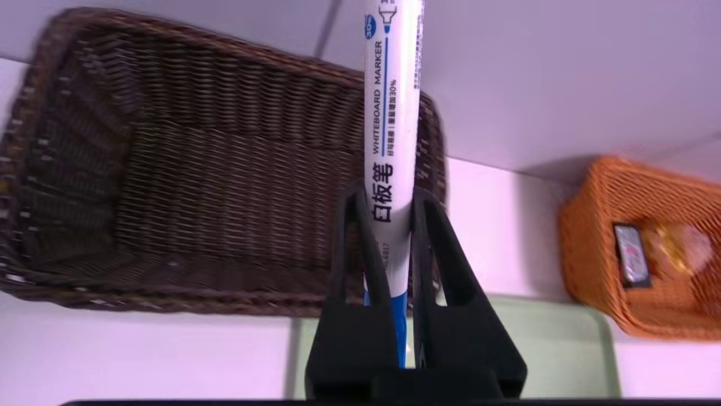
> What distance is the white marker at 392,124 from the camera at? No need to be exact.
0.10 m
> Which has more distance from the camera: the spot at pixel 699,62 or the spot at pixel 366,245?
The spot at pixel 699,62
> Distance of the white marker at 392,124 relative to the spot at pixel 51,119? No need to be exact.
0.27 m
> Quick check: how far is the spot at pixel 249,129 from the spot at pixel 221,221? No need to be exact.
0.10 m
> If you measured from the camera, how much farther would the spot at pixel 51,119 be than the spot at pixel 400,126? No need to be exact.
0.14 m
